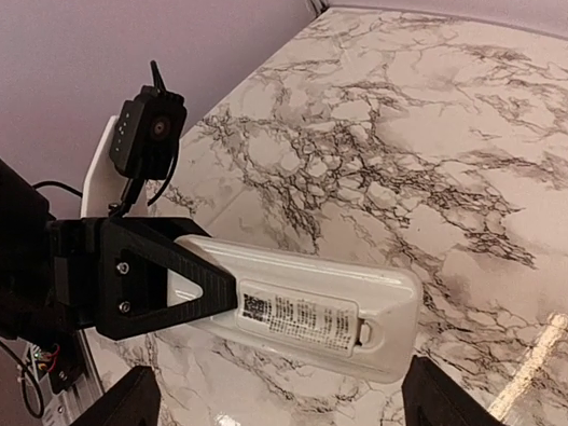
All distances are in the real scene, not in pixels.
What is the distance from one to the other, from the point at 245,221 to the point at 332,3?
0.557 meters

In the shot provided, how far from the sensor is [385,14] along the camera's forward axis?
0.566 m

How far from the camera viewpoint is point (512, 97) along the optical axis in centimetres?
35.0

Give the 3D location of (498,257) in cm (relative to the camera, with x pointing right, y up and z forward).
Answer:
(17.7, -3.8, 27.1)

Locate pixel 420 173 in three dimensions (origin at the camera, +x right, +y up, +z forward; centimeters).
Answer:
(13.7, 3.9, 35.4)

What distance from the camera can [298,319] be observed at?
0.151m

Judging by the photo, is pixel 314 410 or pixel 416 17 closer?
pixel 314 410

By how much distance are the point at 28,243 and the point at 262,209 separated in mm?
260

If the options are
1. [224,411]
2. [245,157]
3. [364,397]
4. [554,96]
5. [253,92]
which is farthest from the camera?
[253,92]

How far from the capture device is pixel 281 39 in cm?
73.0

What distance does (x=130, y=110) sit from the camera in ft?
0.635

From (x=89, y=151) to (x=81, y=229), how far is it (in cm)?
47.5

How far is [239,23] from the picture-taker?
2.155 feet

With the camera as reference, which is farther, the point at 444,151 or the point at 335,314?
the point at 444,151

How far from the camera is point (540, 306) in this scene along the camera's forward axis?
23.1cm

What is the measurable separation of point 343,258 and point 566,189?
221mm

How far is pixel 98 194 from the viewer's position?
206mm

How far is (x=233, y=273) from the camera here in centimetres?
16.9

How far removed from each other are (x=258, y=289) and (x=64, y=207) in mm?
575

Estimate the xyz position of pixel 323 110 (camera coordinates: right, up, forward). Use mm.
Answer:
(53, 136, 480)

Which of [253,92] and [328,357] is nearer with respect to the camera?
[328,357]

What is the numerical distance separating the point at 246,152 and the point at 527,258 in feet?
1.217

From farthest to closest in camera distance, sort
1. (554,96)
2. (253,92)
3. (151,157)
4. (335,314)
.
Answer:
(253,92) > (554,96) > (151,157) > (335,314)
